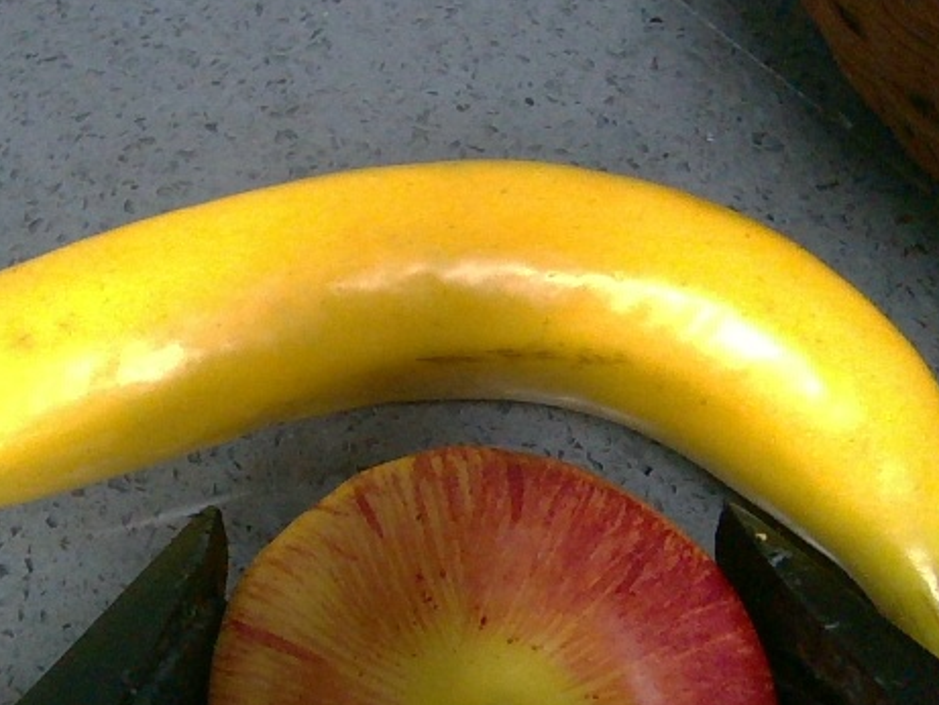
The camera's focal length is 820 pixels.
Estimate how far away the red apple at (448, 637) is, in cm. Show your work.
Physical span ≈ 5.2 cm
Edges: (221, 637), (756, 637)
Span in pixels = 756 − 221 = 535 px
Distance from the camera = focal length × physical span / span in pixels = 820 × 5.2 / 535 = 8.0 cm
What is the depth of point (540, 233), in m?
0.12
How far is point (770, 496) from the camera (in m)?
0.13
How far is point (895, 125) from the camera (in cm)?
16.9
